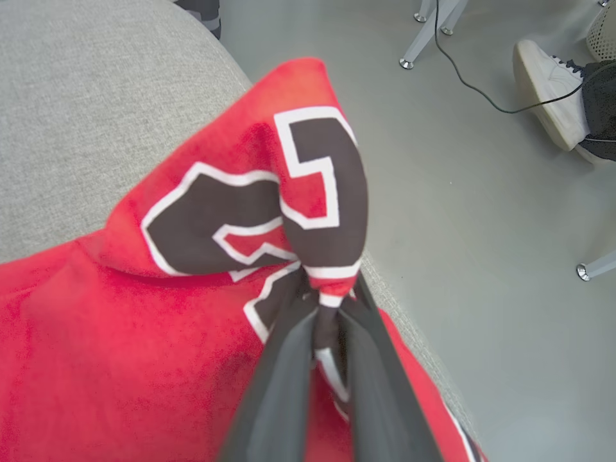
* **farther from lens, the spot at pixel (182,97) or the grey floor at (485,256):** The grey floor at (485,256).
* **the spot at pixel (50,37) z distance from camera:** 22.6 cm.
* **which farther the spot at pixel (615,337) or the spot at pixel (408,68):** The spot at pixel (408,68).
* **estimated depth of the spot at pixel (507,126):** 99.9 cm.
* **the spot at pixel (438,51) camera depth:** 108.1 cm.
